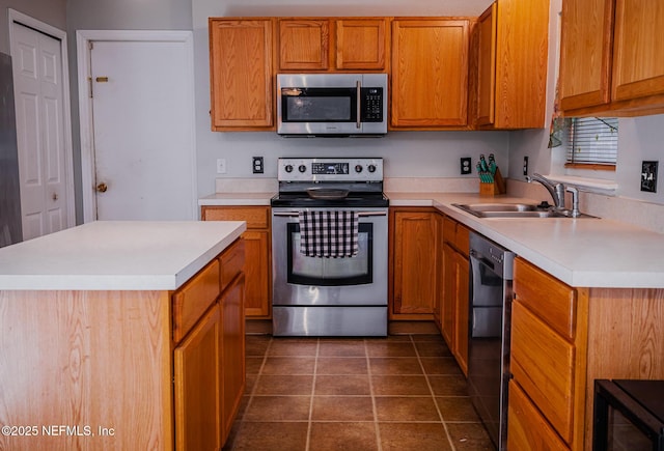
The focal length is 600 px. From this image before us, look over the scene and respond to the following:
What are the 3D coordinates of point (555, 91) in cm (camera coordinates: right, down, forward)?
(129, -77, 345)

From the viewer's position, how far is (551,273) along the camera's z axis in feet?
5.62

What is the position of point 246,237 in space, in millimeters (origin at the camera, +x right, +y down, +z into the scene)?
(-559, 81, 3916)

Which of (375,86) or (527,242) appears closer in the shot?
(527,242)

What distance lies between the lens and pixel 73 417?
5.14 feet

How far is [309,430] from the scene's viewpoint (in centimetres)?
263

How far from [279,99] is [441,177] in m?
1.35

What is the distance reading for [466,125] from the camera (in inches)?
161

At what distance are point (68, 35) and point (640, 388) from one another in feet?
15.1

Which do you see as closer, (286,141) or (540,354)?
(540,354)

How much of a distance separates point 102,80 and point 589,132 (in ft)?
11.6

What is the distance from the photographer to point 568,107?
2434 mm

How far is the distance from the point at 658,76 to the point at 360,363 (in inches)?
89.4

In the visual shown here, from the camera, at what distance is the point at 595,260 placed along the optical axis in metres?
1.67

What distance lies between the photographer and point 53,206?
4445 mm

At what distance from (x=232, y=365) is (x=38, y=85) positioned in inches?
115

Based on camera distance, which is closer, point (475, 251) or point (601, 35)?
point (601, 35)

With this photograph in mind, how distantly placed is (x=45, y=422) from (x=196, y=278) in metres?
0.54

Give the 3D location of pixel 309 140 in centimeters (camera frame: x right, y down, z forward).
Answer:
(-17, -63, 446)

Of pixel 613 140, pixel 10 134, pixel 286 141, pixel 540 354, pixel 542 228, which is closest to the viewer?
pixel 540 354

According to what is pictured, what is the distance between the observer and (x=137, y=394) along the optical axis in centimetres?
157

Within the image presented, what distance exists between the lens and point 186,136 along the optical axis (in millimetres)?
4680

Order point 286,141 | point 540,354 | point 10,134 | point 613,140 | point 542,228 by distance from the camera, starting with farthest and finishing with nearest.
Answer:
1. point 286,141
2. point 10,134
3. point 613,140
4. point 542,228
5. point 540,354
